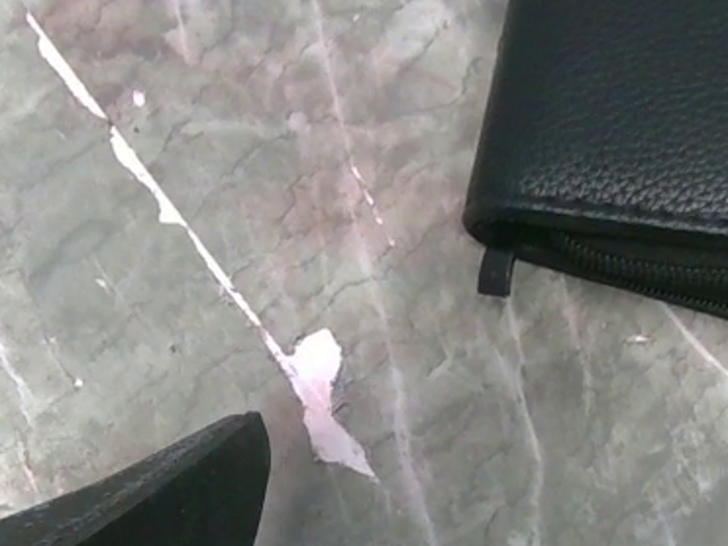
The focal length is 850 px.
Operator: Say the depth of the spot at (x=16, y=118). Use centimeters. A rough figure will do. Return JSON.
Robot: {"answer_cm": 18}
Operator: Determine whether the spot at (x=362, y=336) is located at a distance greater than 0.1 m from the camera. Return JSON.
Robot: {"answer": true}
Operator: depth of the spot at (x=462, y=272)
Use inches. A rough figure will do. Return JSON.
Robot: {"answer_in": 8}
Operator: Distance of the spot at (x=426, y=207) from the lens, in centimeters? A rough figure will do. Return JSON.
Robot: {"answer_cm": 19}
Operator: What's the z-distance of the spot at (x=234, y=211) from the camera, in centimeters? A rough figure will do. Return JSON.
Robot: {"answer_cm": 19}
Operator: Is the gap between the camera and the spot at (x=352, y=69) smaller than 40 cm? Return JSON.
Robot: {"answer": true}
